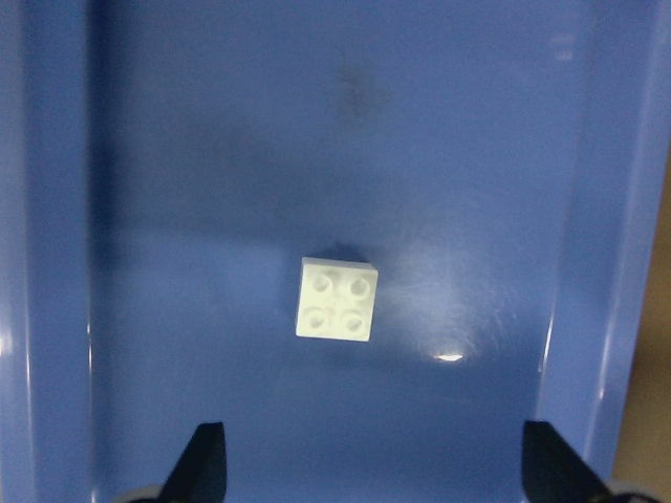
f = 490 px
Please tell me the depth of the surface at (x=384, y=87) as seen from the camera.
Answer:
Roughly 22.3 cm.
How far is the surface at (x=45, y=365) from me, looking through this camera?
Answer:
Roughly 20.5 cm.
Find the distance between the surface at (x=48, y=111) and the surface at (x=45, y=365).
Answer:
Roughly 10.5 cm.
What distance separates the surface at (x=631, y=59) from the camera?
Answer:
Roughly 20.6 cm.
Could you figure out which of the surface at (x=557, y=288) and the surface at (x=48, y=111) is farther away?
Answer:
The surface at (x=557, y=288).
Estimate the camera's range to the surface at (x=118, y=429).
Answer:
Roughly 23.5 cm.
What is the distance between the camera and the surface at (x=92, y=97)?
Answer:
Roughly 21.0 cm.
